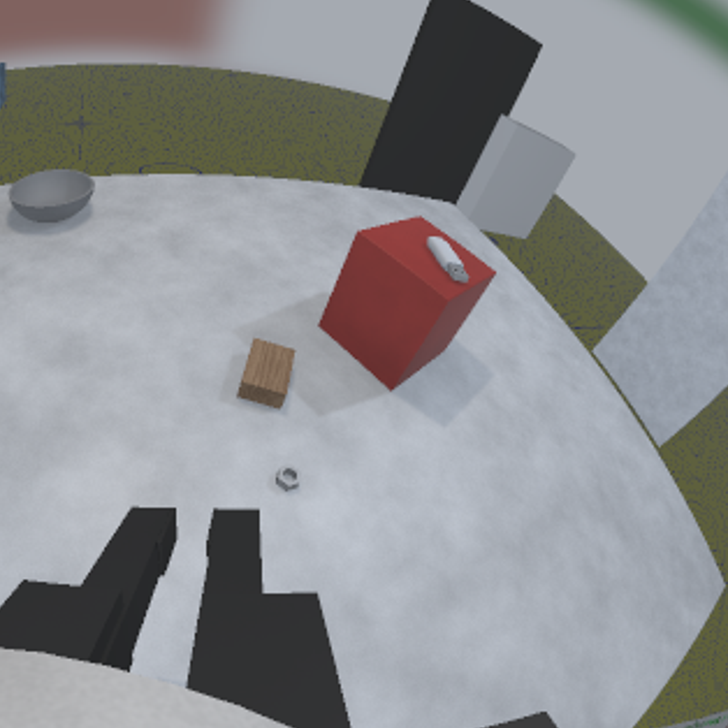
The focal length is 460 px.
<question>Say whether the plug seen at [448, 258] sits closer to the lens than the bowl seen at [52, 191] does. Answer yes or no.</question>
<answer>Yes</answer>
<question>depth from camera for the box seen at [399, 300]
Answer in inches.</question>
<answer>Roughly 12.0 in from the viewpoint.</answer>
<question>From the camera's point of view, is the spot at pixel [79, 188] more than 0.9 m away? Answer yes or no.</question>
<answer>No</answer>
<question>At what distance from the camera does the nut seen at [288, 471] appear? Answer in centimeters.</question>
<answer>Depth: 25.6 cm.</answer>
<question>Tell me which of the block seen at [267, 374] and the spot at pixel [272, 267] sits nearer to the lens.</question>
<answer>Closer: the block seen at [267, 374]</answer>
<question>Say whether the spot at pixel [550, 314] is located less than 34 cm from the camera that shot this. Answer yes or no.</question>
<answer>No</answer>
